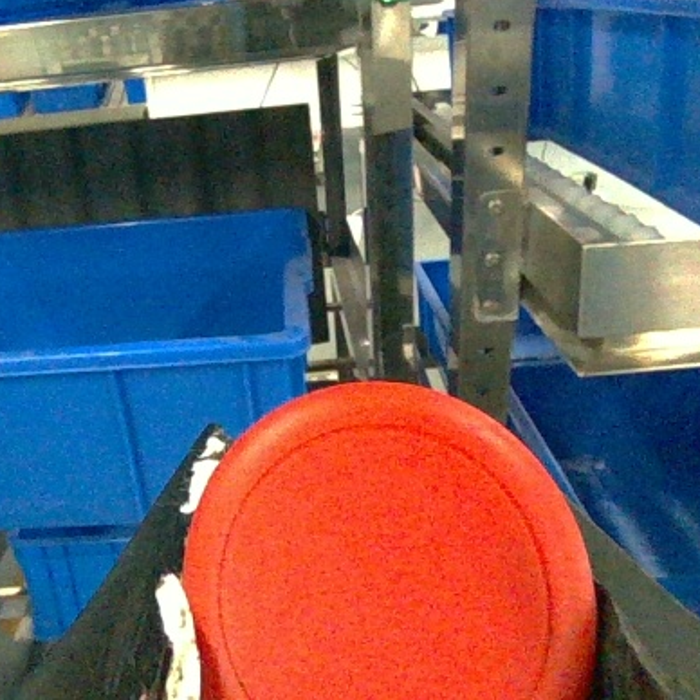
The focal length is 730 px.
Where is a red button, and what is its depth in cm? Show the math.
Pixel: (386, 556)
Edges: (186, 540), (583, 540)
Span in pixels = 583 - 186 = 397 px
Physical span: about 3.6 cm
Distance from the camera = focal length * physical span / span in pixels = 730 * 3.6 / 397 = 6.6 cm
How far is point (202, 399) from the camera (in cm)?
53.6
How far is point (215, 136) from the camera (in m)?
0.802
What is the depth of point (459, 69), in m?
0.594
